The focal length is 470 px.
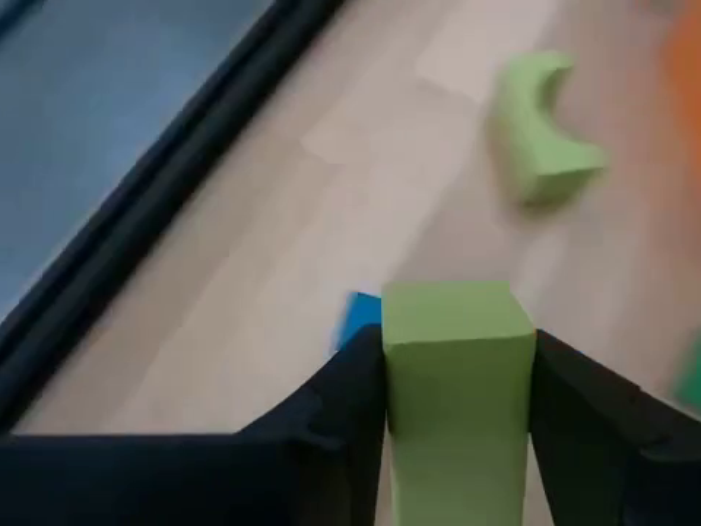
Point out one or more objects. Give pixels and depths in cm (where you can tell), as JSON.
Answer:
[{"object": "light green arch", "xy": [544, 132], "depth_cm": 19.0}, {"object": "light green block", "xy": [459, 371], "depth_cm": 9.1}, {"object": "blue block", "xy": [361, 316]}]

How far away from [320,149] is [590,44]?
153 mm

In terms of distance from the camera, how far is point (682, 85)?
8.51 inches

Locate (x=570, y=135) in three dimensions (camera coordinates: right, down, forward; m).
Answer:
(0.108, -0.063, 0.223)

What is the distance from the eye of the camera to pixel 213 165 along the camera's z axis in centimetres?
23.0

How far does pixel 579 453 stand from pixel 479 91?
0.664 ft

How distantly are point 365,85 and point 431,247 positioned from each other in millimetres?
91

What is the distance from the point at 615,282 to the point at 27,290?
9.71 inches

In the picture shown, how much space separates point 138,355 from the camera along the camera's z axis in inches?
8.10

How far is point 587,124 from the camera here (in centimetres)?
22.4

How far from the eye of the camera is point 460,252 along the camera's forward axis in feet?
0.686

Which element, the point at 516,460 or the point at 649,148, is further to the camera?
the point at 649,148

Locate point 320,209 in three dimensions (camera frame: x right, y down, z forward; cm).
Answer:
(-1.3, -2.4, 22.0)

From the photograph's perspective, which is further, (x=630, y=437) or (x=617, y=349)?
(x=617, y=349)

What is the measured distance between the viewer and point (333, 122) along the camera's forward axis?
23.3cm

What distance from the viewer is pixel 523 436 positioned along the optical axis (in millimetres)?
95

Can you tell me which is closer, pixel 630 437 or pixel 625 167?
pixel 630 437

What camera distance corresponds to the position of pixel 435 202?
0.711 feet
